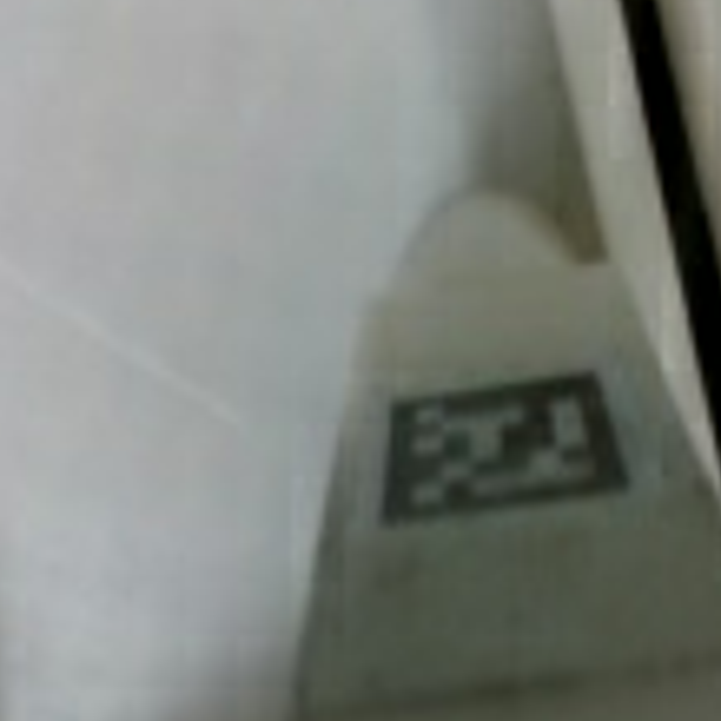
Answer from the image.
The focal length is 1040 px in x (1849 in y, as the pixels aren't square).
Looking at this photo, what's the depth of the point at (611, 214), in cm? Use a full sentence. Relative to the camera, the point at (611, 214) sits at a depth of 12.4 cm.
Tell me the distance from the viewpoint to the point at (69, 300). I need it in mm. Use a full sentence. Seen from the camera, the point at (69, 300) lies at a depth of 156 mm.
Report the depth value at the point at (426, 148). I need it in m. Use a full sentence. Along the camera's viewing axis, the point at (426, 148) is 0.149 m out.
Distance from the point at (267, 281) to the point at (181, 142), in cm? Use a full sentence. The straight-line distance between the point at (181, 142) and the point at (267, 281) is 1.6 cm.
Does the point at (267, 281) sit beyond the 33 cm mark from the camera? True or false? False
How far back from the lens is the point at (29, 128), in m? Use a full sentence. In camera coordinates, the point at (29, 128) has a depth of 0.153 m.
